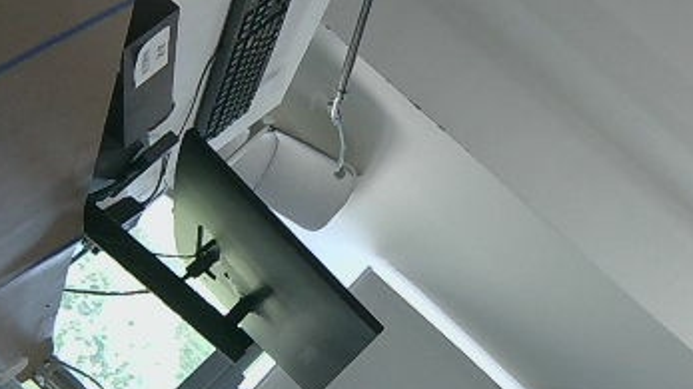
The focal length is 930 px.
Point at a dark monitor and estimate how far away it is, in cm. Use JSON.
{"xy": [274, 286], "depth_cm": 115.3}
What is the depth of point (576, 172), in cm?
248.4
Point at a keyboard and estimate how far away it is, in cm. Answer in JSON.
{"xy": [260, 2], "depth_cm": 129.5}
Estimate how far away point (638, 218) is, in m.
2.483
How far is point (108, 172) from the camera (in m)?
1.230
